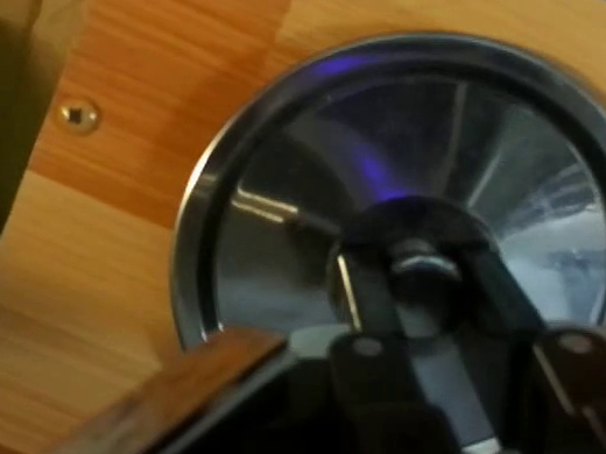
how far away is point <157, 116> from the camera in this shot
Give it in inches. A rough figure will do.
It's roughly 7 inches from the lens.
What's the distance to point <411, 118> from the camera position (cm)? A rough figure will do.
18 centimetres or so.
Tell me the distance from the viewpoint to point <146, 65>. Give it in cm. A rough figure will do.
The depth is 18 centimetres.
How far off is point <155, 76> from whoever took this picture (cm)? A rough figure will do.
Somewhere near 18 centimetres.
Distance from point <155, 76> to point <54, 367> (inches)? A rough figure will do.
I get 3 inches.
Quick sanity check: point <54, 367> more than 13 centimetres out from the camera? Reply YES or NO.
YES.
